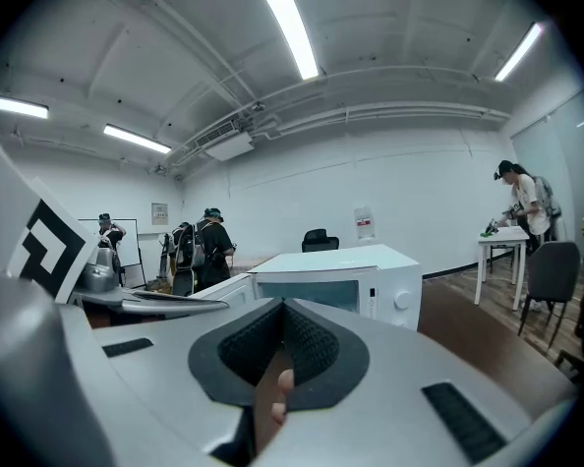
Pick the farther one: point (356, 211) or point (261, 214).
Options: point (261, 214) | point (356, 211)
Answer: point (261, 214)
Tell me the distance between the camera and point (202, 165).
Options: 4.55 m | 3.23 m
Answer: 3.23 m
nearer the camera? point (310, 129) or point (399, 232)
Options: point (399, 232) | point (310, 129)
Answer: point (399, 232)
